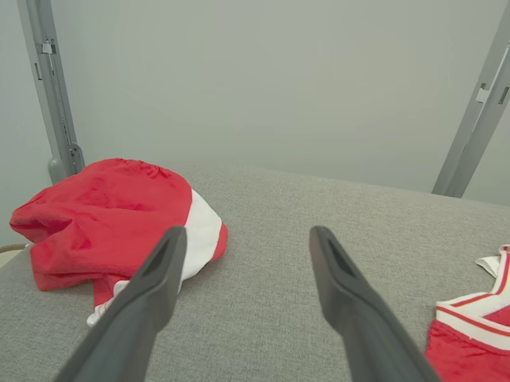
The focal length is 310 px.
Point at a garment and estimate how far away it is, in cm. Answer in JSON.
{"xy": [96, 220], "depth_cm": 27.2}
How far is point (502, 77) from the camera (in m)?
0.599
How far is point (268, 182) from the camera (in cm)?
44.4
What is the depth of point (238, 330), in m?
0.230
